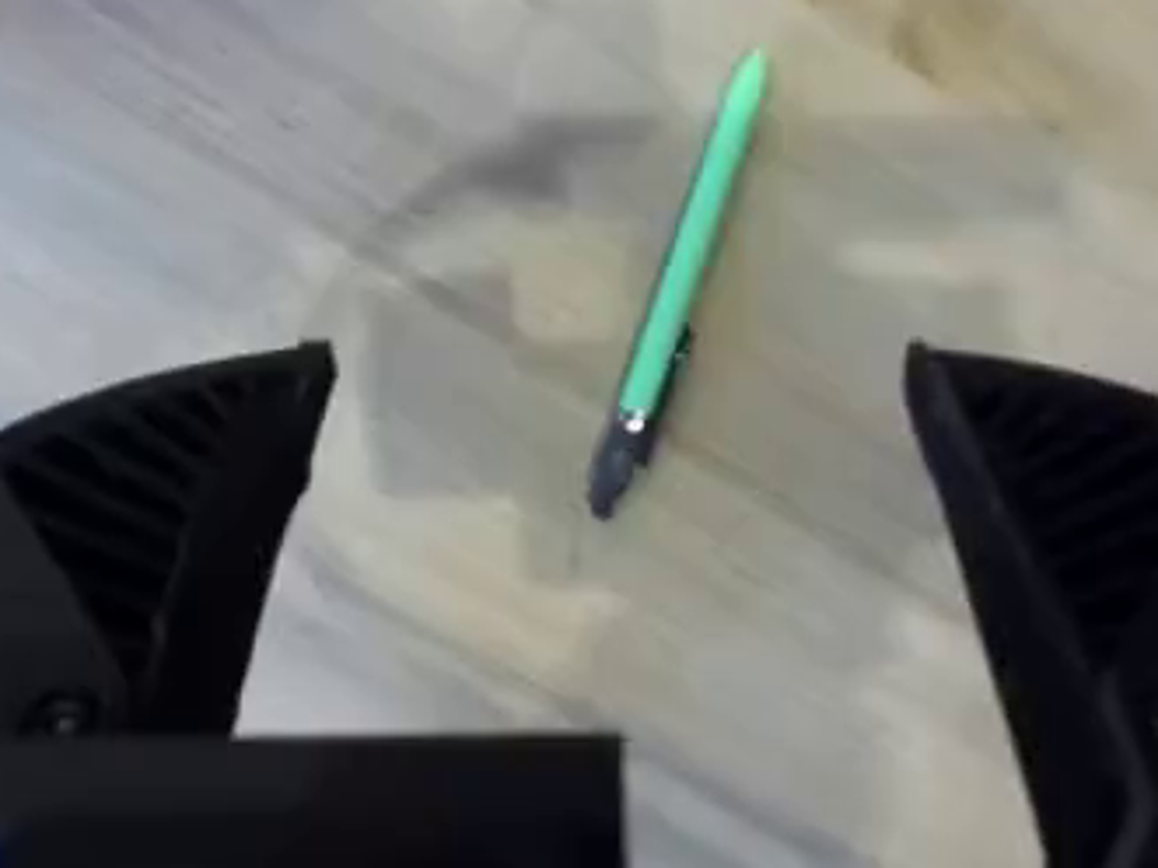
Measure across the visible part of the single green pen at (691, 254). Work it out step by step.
Physical span ≈ 14.6 cm
Edge pixels: (601, 517), (761, 54)
Span in the image = √((761 - 601)² + (517 - 54)²) = 490 px
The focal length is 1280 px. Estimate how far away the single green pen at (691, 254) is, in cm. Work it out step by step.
Distance = focal length × physical span / span in the image = 1280 × 14.6 / 490 = 38.1 cm
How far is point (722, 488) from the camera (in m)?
0.39
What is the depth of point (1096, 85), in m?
0.39
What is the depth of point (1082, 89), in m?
0.39
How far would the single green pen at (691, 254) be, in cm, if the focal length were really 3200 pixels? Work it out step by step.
Distance = focal length × physical span / span in the image = 3200 × 14.6 / 490 = 95.3 cm
